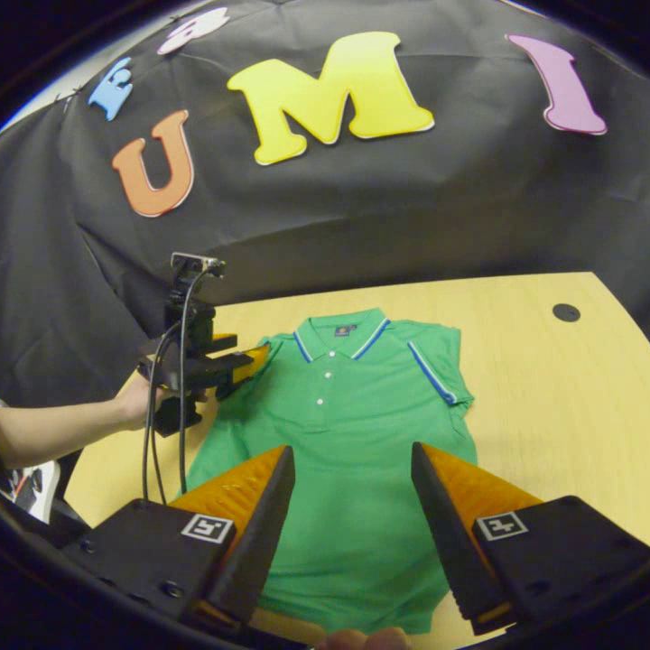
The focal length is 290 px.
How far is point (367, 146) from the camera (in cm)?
41.4
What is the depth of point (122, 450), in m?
0.373
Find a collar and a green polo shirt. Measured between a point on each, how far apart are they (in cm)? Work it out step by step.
Collar: pixel (372, 321), depth ~ 51.7 cm
Green polo shirt: pixel (356, 391), depth ~ 39.4 cm
Offset in the image plane ~ 11.8 cm
Depth offset = 51.7 - 39.4 = 12.3 cm
Total distance = sqrt(offset in the image plane**2 + depth offset**2) = sqrt(11.8**2 + 12.3**2) = 17.0 cm
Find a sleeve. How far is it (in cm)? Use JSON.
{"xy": [436, 344], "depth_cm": 43.2}
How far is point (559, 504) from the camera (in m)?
0.064
